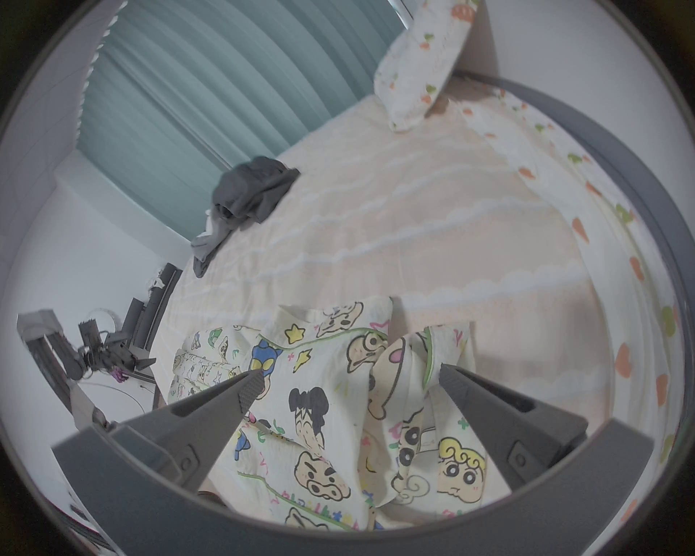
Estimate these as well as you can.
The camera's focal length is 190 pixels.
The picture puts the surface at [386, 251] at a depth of 19.7 cm.
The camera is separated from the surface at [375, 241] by 21.2 cm.
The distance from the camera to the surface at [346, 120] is 58.4 cm.
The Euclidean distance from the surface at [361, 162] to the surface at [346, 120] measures 46.0 cm.
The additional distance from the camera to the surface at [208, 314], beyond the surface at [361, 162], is 6.3 cm.
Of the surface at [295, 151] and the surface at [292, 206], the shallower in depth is the surface at [292, 206].
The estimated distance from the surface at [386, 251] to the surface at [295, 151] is 89.3 cm.
